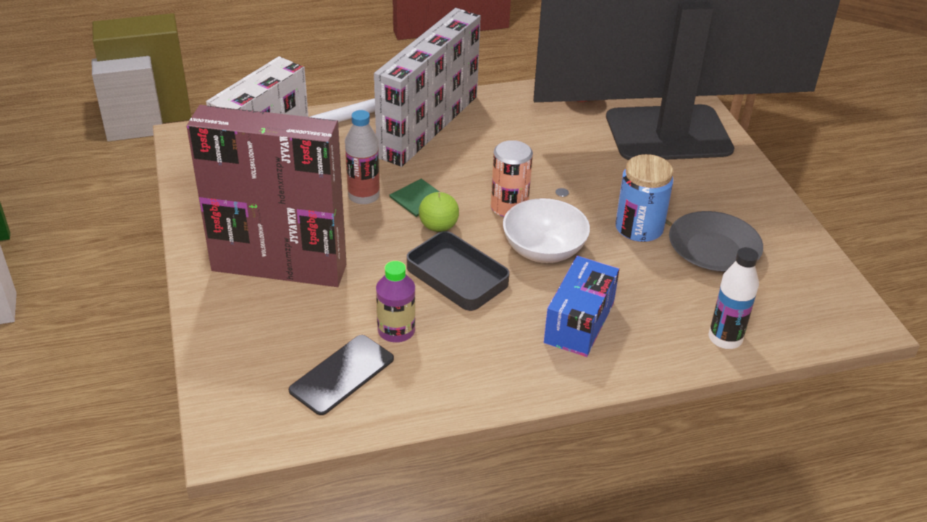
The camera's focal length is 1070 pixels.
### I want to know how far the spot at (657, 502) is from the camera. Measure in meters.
The camera's distance to the spot at (657, 502) comes out to 2.49 m.

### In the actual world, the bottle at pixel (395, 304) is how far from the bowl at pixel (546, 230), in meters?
Between the bottle at pixel (395, 304) and the bowl at pixel (546, 230), the distance is 0.37 m.

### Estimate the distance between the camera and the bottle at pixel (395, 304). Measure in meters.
The distance from the camera to the bottle at pixel (395, 304) is 1.56 m.

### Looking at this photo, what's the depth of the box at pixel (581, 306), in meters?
In this image, the depth of the box at pixel (581, 306) is roughly 1.58 m.

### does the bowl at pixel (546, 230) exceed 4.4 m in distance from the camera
no

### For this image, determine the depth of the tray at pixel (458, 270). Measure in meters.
The photo places the tray at pixel (458, 270) at a depth of 1.73 m.

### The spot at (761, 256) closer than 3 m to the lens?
yes

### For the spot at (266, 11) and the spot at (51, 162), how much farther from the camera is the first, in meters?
How much farther the spot at (266, 11) is than the spot at (51, 162) from the camera: 0.78 m.

